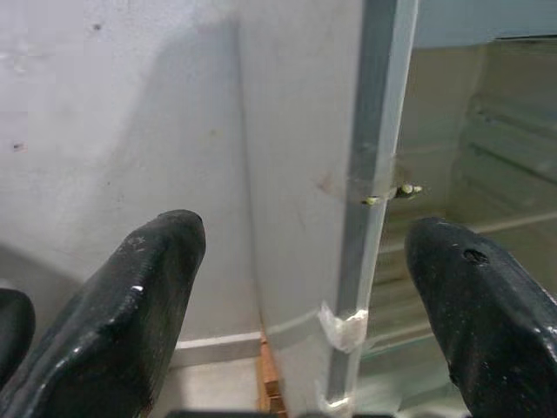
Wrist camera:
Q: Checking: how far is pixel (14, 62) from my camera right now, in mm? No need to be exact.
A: 544 mm
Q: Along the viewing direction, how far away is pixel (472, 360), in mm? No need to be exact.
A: 70 mm
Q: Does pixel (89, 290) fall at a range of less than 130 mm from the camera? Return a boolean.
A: true
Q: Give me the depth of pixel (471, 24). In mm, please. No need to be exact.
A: 290 mm
